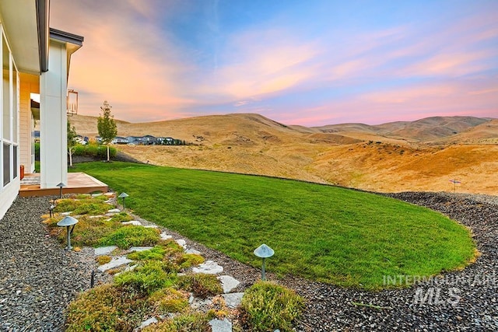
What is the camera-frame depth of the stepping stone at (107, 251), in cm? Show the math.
Edges: (94, 251), (117, 248)
True span parallel to the image plane ≈ 36.9 cm
Apparent span = √((117 − 94)² + (251 − 248)²) = 23 px
Focal length ≈ 240 px
Distance = focal length × true span ÷ apparent span = 240 × 36.9 ÷ 23 = 385.0 cm
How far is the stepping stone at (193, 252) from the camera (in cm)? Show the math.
Edges: (184, 250), (201, 253)
True span parallel to the image plane ≈ 28.3 cm
Apparent span = √((201 − 184)² + (253 − 250)²) = 17 px
Distance = focal length × true span ÷ apparent span = 240 × 28.3 ÷ 17 = 399.5 cm
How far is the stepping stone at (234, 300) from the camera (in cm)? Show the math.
Edges: (221, 295), (243, 295)
True span parallel to the image plane ≈ 24.0 cm
Apparent span = 243 − 221 = 22 px
Distance = focal length × true span ÷ apparent span = 240 × 24.0 ÷ 22 = 261.8 cm
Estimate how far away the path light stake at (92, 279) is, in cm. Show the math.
Edges: (93, 270), (91, 288)
True span parallel to the image plane ≈ 19.7 cm
Apparent span = √((93 − 91)² + (288 − 270)²) = 18 px
Distance = focal length × true span ÷ apparent span = 240 × 19.7 ÷ 18 = 262.7 cm
